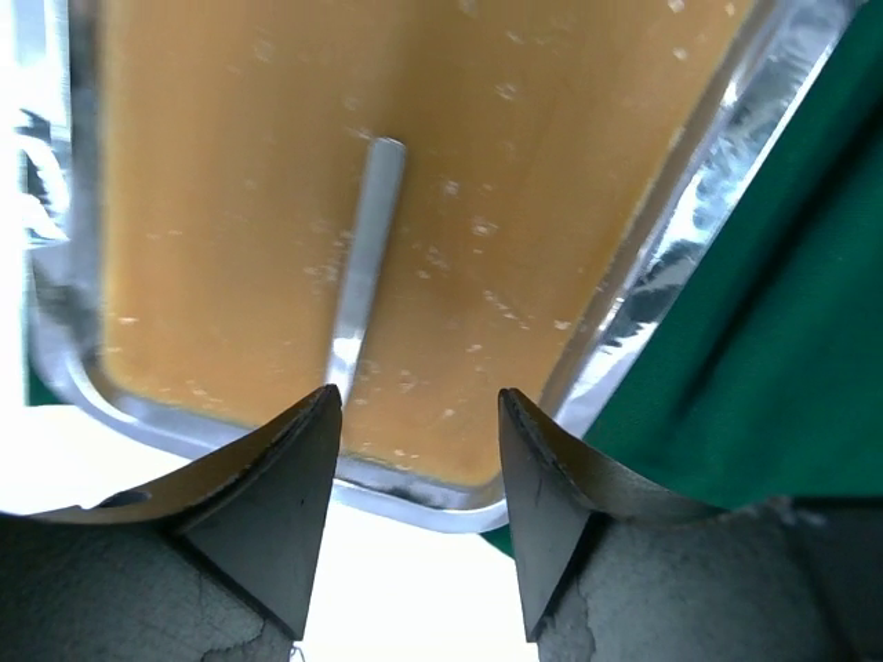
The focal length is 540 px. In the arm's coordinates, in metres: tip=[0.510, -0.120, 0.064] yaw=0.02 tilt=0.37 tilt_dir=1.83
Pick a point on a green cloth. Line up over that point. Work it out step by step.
Green cloth: pixel (749, 400)
Where the gripper would land: (435, 333)
Error right in the picture ≈ 0.104 m
Error up in the picture ≈ -0.015 m
Picture right, in the arm's axes = (cos(yaw), sin(yaw)) = (cos(0.02), sin(0.02)) = (1.000, 0.020)
Picture up, in the arm's axes = (-sin(yaw), cos(yaw)) = (-0.020, 1.000)
Move = error right × picture right + error up × picture up = 0.104 × (1.000, 0.020) + (-0.015) × (-0.020, 1.000) = (0.104, -0.013) m
New position = tip + move = (0.510, -0.120) + (0.104, -0.013) = (0.614, -0.133) m
Distance to move = √(0.104² + (-0.013)²) = 0.105 m
Lined up already (within 0.02 m)? 0.105 ≥ 0.02, so no
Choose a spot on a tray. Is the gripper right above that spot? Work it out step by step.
Tray: pixel (780, 51)
Where the gripper would land: (435, 333)
Error right in the picture ≈ 0.083 m
Error up in the picture ≈ 0.084 m
Picture right, in the arm's axes = (cos(yaw), sin(yaw)) = (cos(0.02), sin(0.02)) = (1.000, 0.020)
Picture up, in the arm's axes = (-sin(yaw), cos(yaw)) = (-0.020, 1.000)
Move = error right × picture right + error up × picture up = 0.083 × (1.000, 0.020) + 0.084 × (-0.020, 1.000) = (0.081, 0.086) m
New position = tip + move = (0.510, -0.120) + (0.081, 0.086) = (0.591, -0.034) m
Distance to move = √(0.081² + 0.086²) = 0.118 m
Lined up (within 0.02 m)? 0.118 ≥ 0.02, so no
